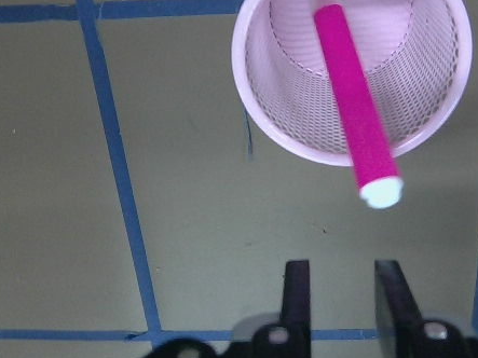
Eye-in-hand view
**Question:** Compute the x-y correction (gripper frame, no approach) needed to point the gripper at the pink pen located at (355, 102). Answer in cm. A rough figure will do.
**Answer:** Right: 1 centimeter, up: 6 centimeters.

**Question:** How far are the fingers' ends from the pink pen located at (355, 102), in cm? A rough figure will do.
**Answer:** 8 centimeters.

